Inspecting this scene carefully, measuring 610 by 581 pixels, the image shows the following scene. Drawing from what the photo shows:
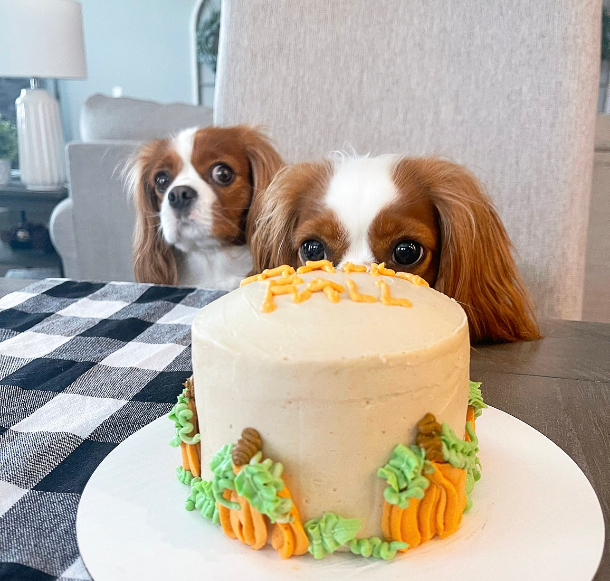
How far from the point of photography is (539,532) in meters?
0.39

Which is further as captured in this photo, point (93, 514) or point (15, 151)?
point (15, 151)

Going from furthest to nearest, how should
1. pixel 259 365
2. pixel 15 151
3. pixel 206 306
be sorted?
1. pixel 15 151
2. pixel 206 306
3. pixel 259 365

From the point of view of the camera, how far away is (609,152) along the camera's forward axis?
1.80m

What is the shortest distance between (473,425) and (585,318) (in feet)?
5.37

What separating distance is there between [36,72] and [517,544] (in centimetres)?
267

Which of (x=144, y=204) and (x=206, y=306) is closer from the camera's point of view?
(x=206, y=306)

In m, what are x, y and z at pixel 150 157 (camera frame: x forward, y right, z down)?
(1.33, -0.33, -0.28)

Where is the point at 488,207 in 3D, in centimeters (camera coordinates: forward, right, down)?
(97, 28, -13)

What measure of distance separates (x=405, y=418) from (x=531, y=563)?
107 mm

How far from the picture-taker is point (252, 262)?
1205 millimetres

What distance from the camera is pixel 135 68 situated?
13.7 feet

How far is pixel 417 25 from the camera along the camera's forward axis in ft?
4.40

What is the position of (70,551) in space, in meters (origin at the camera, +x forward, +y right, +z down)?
(0.40, -0.15, 0.17)

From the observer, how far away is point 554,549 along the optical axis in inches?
14.6

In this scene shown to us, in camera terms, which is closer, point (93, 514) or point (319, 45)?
point (93, 514)

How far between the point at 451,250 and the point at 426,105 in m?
0.58

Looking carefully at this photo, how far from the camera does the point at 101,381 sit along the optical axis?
689 mm

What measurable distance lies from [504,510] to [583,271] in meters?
1.14

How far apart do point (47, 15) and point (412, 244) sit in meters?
2.23

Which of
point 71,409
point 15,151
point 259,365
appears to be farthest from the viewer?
point 15,151

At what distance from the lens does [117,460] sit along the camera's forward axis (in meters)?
0.47

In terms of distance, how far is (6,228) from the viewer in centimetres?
308
